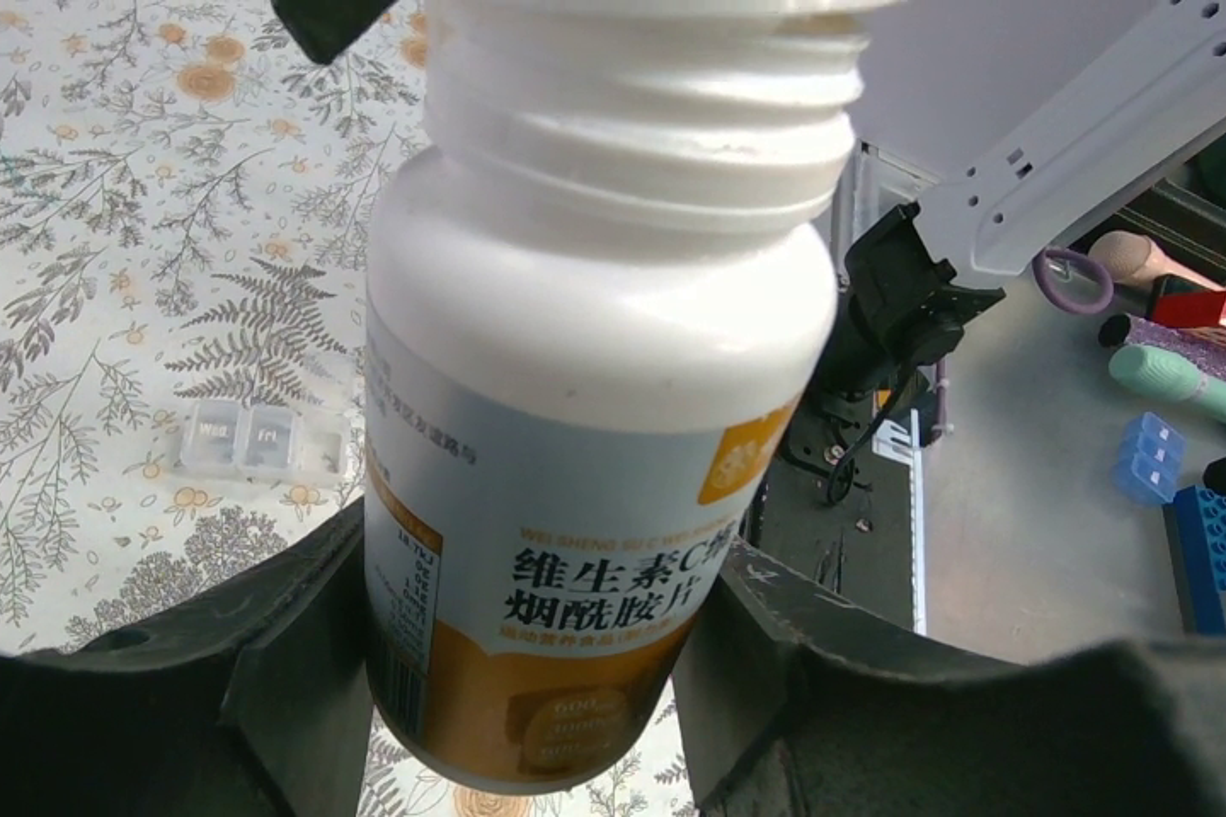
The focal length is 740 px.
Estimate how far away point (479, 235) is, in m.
0.068
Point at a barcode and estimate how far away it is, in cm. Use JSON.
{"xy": [399, 681], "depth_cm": 10.7}
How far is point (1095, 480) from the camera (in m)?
0.614
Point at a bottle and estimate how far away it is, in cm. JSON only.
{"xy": [600, 271], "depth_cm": 6.6}
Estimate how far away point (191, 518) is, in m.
0.397
